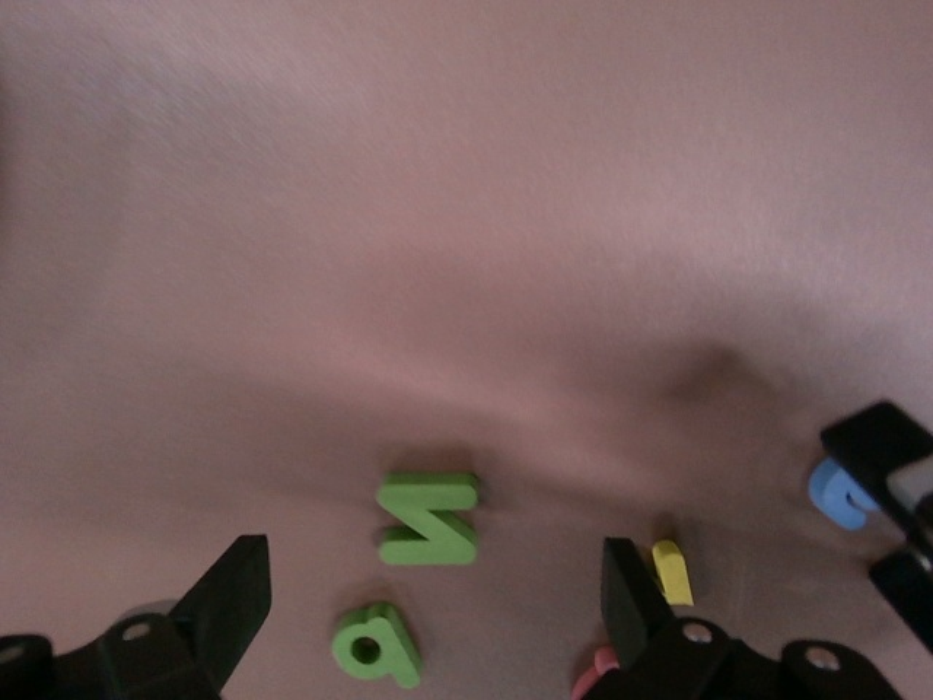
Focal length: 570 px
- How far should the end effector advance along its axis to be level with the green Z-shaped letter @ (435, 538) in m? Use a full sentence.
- Ignoring sideways offset, the green Z-shaped letter @ (435, 538) is ahead of the fingertips along the gripper's axis by 0.020m.
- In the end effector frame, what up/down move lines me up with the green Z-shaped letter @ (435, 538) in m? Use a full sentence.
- The up/down move of the end effector in its own frame that lines it up with the green Z-shaped letter @ (435, 538) is 0.001m up.
